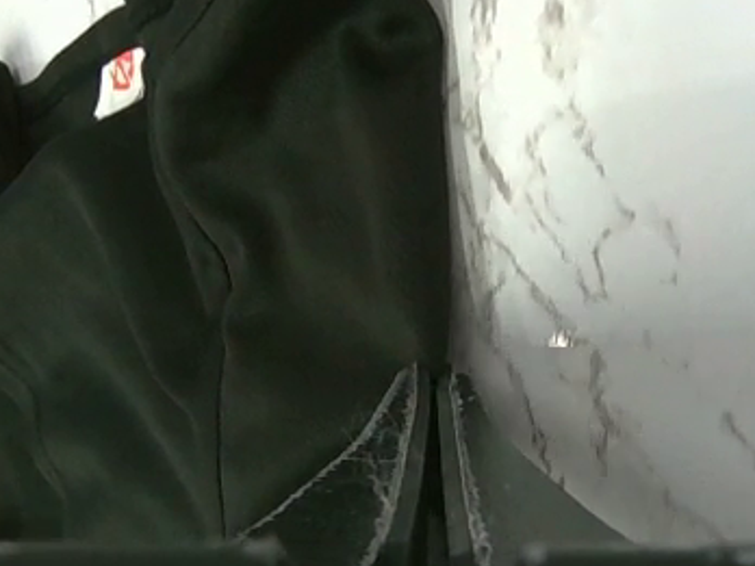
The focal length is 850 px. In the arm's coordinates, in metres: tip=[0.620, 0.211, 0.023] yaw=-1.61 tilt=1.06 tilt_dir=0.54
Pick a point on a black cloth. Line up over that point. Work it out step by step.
Black cloth: at (202, 274)
Where the gripper would land: (461, 384)
Offset right in the image ≈ -0.073 m
Offset up in the image ≈ 0.018 m
Image right, in the arm's axes = (cos(yaw), sin(yaw)) = (cos(-1.61), sin(-1.61)) = (-0.039, -0.999)
Image up, in the arm's axes = (-sin(yaw), cos(yaw)) = (0.999, -0.039)
Move = offset right × image right + offset up × image up = -0.073 × (-0.039, -0.999) + 0.018 × (0.999, -0.039) = (0.021, 0.072) m
Target = tip + move = (0.620, 0.211) + (0.021, 0.072) = (0.641, 0.283) m
Length of the move = √(0.021² + 0.072²) = 0.075 m
Lined up already (within 0.02 m)? 0.075 ≥ 0.02, so no
